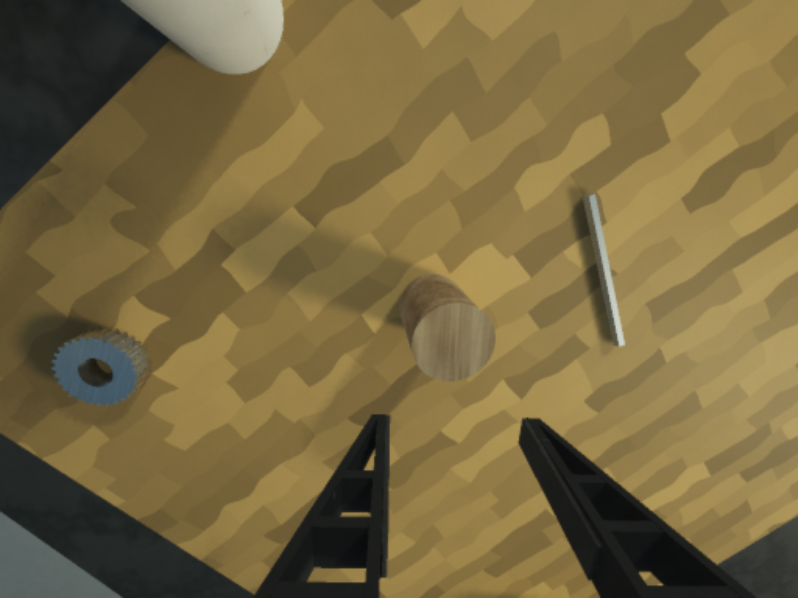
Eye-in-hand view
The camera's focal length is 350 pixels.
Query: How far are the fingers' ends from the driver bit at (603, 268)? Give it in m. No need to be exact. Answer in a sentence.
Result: From the end effector fingertips to the driver bit at (603, 268) it is 0.12 m.
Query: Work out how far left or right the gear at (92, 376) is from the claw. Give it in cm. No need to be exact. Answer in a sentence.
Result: To line the gripper up with the gear at (92, 376), it needs to move 16 cm left.
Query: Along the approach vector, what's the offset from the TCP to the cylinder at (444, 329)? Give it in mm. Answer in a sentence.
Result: The forward distance from the fingertips along the tool axis to the cylinder at (444, 329) is 35 mm.
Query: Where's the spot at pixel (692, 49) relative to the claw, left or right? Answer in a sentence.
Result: To line up with the spot at pixel (692, 49), the gripper must shift right.
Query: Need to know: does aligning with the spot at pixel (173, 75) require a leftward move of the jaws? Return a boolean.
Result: true
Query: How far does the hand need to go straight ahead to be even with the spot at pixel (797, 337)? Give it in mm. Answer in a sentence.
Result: Along where the gripper points, the separation between its tips and the spot at pixel (797, 337) is 99 mm.
